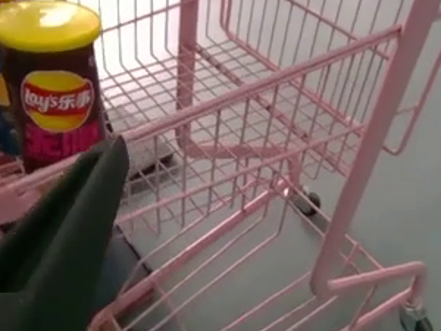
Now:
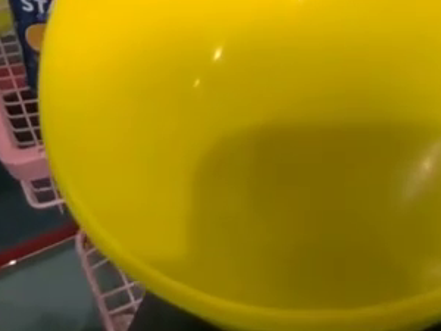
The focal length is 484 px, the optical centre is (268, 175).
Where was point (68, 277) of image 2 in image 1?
out of view
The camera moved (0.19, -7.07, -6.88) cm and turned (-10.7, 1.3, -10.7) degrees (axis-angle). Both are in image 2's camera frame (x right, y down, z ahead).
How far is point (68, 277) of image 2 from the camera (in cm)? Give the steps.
In image 1: out of view, so can't triangulate
Depth by eye ≈ 105.5 cm
